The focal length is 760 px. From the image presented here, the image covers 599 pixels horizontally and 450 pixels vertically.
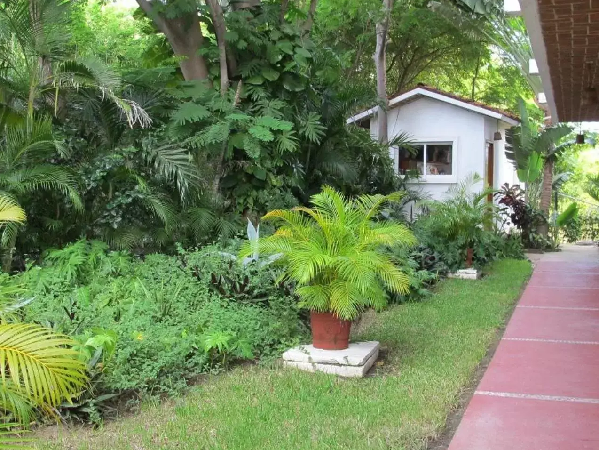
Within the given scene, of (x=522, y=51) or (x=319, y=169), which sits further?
(x=522, y=51)

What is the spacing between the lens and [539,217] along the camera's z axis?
18.8m

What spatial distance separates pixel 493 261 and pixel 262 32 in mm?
6528

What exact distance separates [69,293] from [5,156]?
2191 millimetres

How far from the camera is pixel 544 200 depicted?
19.5m

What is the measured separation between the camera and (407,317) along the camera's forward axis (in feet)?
28.5

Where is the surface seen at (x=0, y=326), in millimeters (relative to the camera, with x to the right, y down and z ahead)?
(-1075, 366, 2659)

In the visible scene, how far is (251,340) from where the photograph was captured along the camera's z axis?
6745 millimetres

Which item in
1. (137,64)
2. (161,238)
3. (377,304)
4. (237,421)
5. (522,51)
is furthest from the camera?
(522,51)

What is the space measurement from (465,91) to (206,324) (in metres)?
26.1

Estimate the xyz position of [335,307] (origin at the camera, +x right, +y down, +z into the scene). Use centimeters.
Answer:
(30, 69, 636)

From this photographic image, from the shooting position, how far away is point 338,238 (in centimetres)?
671

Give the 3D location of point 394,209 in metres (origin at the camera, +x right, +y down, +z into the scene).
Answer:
(1.86, -0.30, 14.92)

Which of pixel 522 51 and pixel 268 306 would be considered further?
pixel 522 51

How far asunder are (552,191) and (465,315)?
1329cm

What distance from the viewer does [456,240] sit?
13149 mm

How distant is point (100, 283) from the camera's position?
26.1ft

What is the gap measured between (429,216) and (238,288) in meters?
7.07

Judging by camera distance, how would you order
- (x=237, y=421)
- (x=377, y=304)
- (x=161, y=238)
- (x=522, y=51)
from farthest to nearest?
(x=522, y=51) > (x=161, y=238) > (x=377, y=304) > (x=237, y=421)

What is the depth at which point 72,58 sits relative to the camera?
9196mm

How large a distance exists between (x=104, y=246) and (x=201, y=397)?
383cm

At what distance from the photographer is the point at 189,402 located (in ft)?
17.8

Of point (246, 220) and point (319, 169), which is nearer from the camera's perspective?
point (246, 220)
